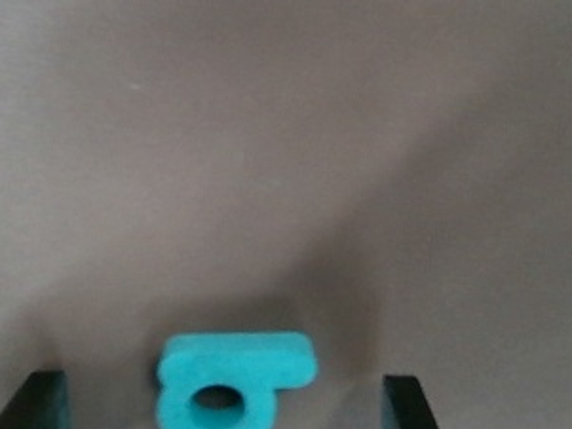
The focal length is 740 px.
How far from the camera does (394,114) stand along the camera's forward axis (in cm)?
14.9

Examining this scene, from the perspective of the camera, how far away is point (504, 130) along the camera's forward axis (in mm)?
153

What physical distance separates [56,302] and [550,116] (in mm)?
110

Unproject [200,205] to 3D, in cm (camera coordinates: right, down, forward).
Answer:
(-1.7, -0.2, 15.1)

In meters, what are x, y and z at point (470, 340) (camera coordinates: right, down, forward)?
(0.041, 0.027, 0.166)

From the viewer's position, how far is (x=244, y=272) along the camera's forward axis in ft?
0.511

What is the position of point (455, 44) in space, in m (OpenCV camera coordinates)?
(0.034, -0.034, 0.146)

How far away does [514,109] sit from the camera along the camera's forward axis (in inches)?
5.97

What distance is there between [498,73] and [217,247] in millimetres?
68

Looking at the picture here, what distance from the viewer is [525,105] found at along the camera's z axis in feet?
0.498

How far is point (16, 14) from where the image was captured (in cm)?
13.6

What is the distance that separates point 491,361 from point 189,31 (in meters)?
0.098

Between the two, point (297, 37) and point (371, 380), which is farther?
point (371, 380)

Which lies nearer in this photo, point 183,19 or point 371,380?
point 183,19

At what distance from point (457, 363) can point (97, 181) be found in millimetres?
87

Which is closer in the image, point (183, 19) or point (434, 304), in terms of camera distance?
point (183, 19)

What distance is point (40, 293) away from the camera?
0.153m

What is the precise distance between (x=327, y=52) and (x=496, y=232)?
0.176 ft

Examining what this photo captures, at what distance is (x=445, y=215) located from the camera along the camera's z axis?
6.18 inches

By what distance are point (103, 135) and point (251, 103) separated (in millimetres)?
30

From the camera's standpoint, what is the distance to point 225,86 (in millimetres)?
144
